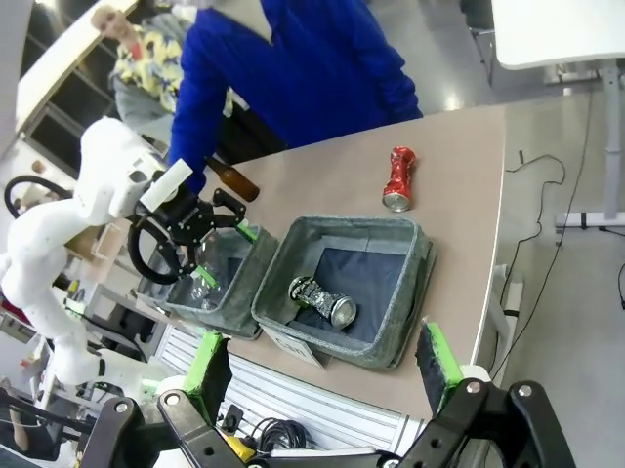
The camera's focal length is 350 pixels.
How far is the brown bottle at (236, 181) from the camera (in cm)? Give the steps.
Actual size: about 17.8 cm
Endpoints: (208, 159), (256, 197)
Apparent size = sqrt((256 - 208)^2 + (197 - 159)^2) = 61 px
Depth = focal length * actual size / apparent size = 350 * 17.8 / 61 = 102.1 cm
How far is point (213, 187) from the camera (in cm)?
125.8
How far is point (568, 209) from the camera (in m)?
1.286
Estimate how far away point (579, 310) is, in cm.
107.6
